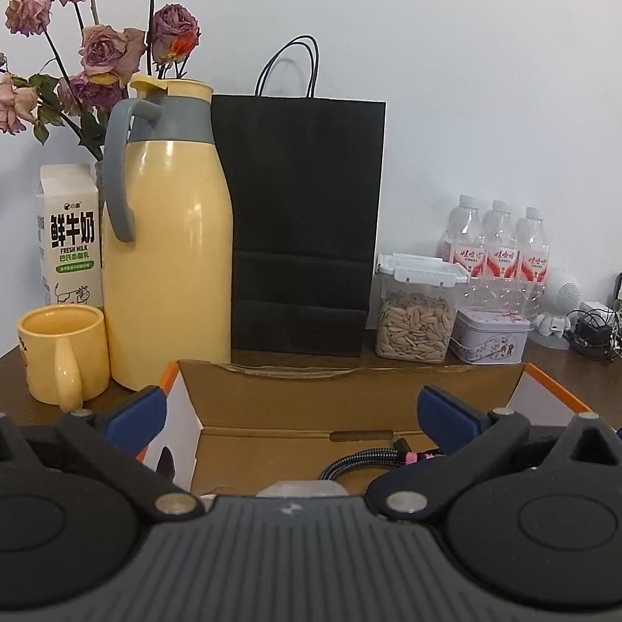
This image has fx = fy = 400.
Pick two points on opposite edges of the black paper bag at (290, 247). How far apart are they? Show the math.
Physical span ≈ 32.8 cm
Opposite edges: (285, 351), (299, 98)
Span in the image = √((299 − 285)² + (351 − 98)²) = 253 px
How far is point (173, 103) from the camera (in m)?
0.334
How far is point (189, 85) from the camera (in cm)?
33.8
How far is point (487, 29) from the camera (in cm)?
49.9
